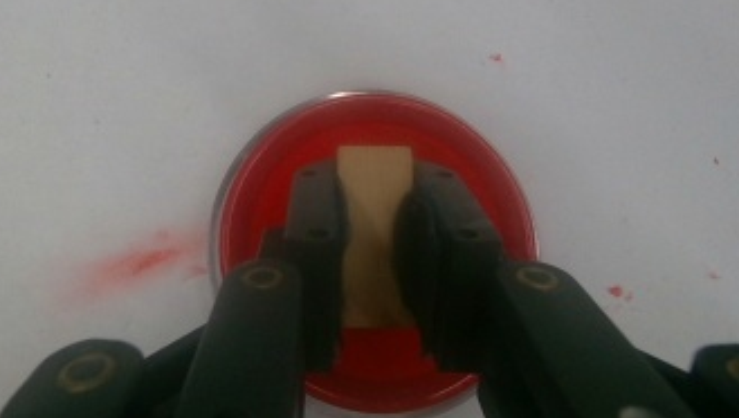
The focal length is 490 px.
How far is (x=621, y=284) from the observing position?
0.466 ft

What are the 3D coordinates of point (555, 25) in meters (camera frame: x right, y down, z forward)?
(0.059, -0.058, 0.157)

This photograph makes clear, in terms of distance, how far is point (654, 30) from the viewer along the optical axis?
0.537ft

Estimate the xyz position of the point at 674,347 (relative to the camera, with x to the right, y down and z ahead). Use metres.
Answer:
(0.083, 0.038, 0.141)

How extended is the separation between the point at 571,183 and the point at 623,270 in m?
0.028

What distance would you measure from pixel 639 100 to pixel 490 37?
0.050 m

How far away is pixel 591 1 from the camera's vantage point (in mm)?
162

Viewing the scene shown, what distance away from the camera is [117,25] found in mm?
132

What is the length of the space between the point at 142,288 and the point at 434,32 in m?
0.111

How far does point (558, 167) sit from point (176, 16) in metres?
0.119

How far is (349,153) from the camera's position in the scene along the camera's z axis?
0.096 m

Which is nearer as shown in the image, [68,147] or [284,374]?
[284,374]

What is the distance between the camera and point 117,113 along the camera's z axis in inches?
4.98

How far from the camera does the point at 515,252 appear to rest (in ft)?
0.404

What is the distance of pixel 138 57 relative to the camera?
131 millimetres

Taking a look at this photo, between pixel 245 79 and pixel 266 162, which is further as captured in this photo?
pixel 245 79

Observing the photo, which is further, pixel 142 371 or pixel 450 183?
pixel 450 183

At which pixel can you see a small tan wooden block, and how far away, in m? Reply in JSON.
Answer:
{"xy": [373, 232], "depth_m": 0.095}
